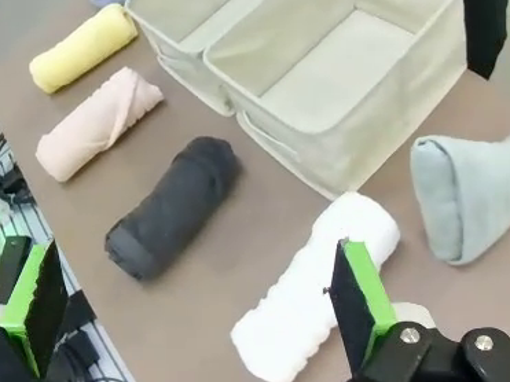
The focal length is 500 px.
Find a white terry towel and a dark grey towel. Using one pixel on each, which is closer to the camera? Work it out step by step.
White terry towel: at (276, 337), depth ≈ 45.3 cm
Dark grey towel: at (149, 238), depth ≈ 59.6 cm
Comparison: 45.3 < 59.6
Closer to the camera: white terry towel
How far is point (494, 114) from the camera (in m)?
0.56
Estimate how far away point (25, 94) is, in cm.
101.0
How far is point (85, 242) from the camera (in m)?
0.72
